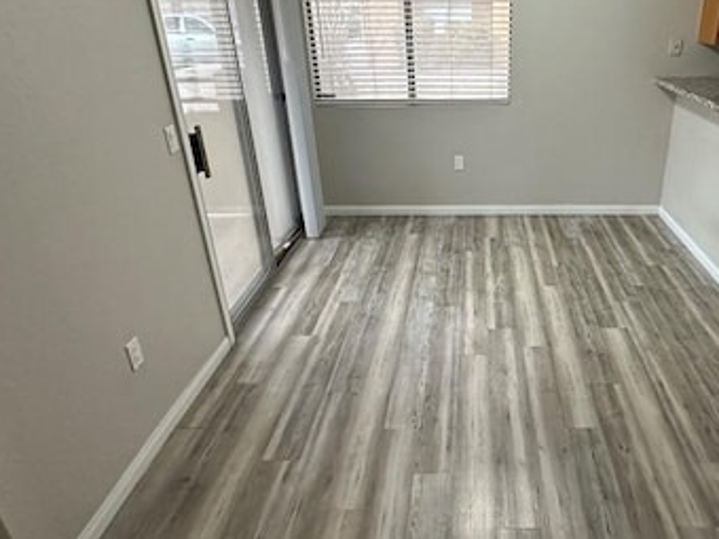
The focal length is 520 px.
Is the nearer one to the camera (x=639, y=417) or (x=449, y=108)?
(x=639, y=417)

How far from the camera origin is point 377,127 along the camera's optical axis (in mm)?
4036

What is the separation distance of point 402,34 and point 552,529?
10.8 ft

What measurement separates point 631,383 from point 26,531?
2.17 meters

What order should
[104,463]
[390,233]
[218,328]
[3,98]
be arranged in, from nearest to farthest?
[3,98] < [104,463] < [218,328] < [390,233]

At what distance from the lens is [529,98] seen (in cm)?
367

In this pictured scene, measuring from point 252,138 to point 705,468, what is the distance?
9.52ft

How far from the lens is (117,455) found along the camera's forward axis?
6.69 ft

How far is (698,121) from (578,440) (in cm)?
250

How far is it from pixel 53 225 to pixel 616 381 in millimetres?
2184

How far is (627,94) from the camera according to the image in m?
3.50

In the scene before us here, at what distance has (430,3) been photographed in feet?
11.7

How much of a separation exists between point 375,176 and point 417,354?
1.99m

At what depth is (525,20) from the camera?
3436 mm

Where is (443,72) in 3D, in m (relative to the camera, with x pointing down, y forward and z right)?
(-1.47, 3.75, 0.66)

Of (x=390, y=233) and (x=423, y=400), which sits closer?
(x=423, y=400)

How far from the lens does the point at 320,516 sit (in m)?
1.87

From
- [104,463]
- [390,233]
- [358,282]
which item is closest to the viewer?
[104,463]

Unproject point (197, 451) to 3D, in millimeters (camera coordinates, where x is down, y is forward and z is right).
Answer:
(696, 2248, -577)

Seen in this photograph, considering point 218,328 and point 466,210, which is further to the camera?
point 466,210

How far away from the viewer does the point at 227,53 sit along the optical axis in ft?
9.86

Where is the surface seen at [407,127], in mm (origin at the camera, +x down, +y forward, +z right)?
(-1105, 3988, 414)

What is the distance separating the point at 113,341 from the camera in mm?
1996
